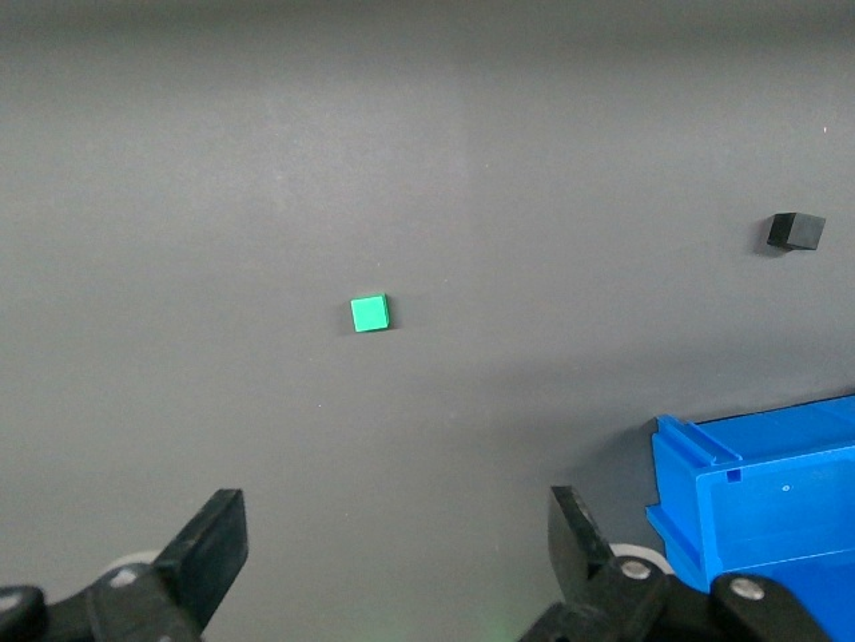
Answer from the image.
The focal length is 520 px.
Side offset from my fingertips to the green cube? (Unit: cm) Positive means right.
-5.9
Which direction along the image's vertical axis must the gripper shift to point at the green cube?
up
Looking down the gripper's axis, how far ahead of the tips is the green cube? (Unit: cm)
41.1
